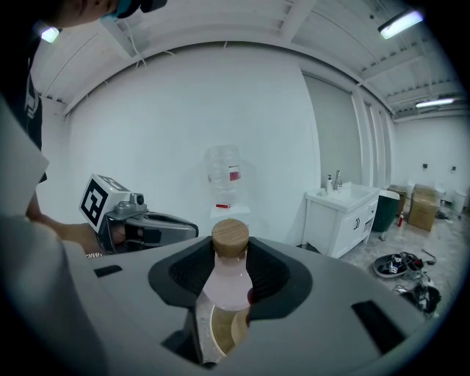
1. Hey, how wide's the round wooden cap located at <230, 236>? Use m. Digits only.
0.033
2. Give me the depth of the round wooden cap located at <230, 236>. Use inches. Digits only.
3.7
